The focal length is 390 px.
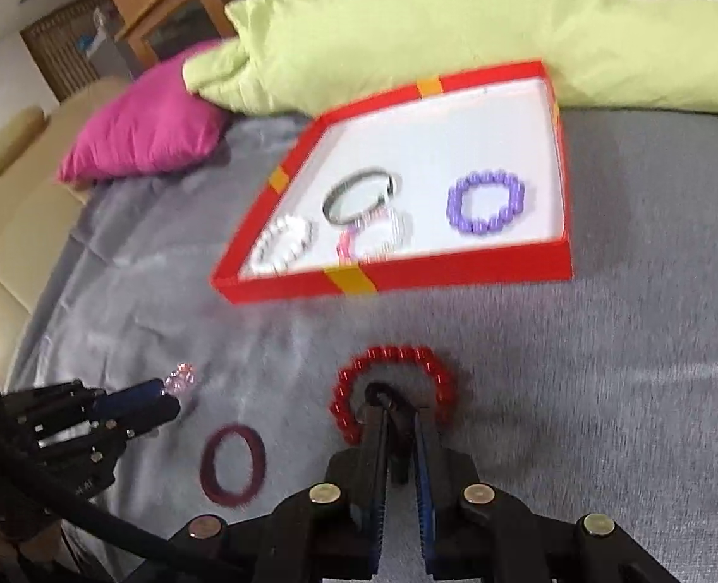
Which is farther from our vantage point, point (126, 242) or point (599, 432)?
point (126, 242)

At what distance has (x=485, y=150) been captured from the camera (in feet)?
0.928

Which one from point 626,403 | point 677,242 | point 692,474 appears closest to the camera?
point 692,474

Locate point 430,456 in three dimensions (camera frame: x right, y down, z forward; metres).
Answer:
(0.018, 0.042, 0.090)

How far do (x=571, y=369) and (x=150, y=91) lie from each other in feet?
2.579

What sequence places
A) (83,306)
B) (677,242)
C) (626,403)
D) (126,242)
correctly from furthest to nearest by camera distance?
(126,242) → (83,306) → (677,242) → (626,403)

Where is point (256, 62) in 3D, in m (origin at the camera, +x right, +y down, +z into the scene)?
(-0.139, -0.300, 0.435)

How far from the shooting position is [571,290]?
0.182m

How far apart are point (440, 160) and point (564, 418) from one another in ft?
0.743

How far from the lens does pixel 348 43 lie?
1.238ft

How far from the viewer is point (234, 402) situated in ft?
0.761

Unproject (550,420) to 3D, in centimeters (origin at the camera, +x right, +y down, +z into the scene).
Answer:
(8.1, 5.5, 14.5)

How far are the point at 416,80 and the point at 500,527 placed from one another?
0.422 m

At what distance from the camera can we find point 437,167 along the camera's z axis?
0.968ft

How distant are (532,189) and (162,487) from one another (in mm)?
316

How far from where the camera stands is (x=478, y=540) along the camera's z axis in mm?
64

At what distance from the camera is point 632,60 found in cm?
24.2

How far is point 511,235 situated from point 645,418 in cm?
12.9

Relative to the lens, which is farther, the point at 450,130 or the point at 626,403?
the point at 450,130

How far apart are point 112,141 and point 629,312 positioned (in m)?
0.782

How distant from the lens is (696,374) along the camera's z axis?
12.2cm

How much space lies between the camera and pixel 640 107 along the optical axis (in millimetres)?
267

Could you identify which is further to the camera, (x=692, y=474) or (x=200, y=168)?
(x=200, y=168)
